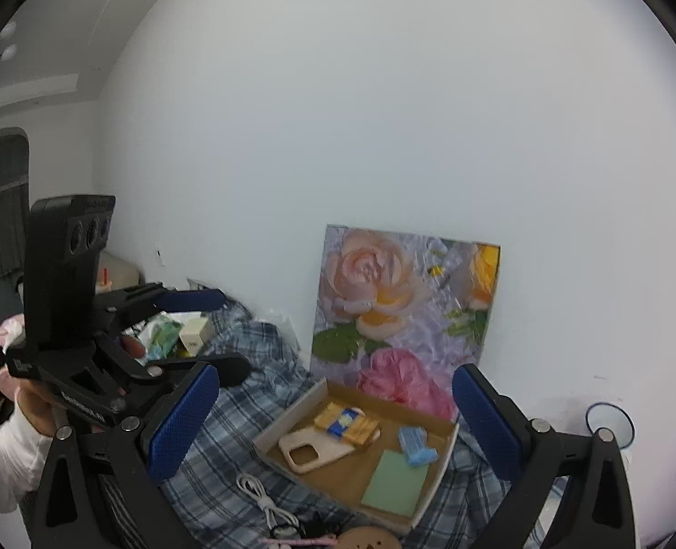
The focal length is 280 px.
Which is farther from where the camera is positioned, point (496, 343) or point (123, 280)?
point (123, 280)

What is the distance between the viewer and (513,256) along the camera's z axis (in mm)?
345

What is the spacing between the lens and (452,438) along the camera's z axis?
308mm

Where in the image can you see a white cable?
[266,502]

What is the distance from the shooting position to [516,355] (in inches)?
14.45

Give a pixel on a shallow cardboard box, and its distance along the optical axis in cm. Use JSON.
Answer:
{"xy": [438, 475], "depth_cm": 26.3}

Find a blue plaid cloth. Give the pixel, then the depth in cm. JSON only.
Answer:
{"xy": [244, 434], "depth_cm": 37.0}

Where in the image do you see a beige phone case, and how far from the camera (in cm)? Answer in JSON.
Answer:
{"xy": [309, 450], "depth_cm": 34.0}

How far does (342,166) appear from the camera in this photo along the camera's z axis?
1.507 ft

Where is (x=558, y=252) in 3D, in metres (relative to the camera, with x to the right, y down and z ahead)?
(0.314, -0.034, 0.304)

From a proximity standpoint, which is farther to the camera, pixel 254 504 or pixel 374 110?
pixel 374 110

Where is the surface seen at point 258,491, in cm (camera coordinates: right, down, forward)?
(-10.0, 27.6, 26.5)

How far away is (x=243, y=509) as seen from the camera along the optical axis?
0.24 meters

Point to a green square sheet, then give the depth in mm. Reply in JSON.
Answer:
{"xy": [395, 481], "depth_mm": 281}

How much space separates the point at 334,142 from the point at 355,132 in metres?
0.04

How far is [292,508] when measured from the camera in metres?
0.25

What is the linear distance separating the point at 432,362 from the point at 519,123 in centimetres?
37.7

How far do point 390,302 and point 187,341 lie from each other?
42.6 cm

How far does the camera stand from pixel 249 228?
0.62m

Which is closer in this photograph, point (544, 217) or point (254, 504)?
point (254, 504)

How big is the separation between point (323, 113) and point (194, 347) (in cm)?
53.8

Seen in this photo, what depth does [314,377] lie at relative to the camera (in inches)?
20.06
